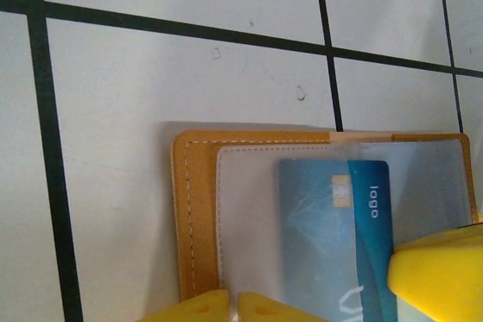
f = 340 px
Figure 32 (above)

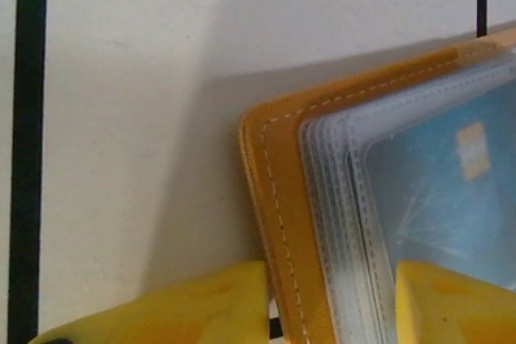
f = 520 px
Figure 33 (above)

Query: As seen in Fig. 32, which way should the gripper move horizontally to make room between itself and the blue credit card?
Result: left
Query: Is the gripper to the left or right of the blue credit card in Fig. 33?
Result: left
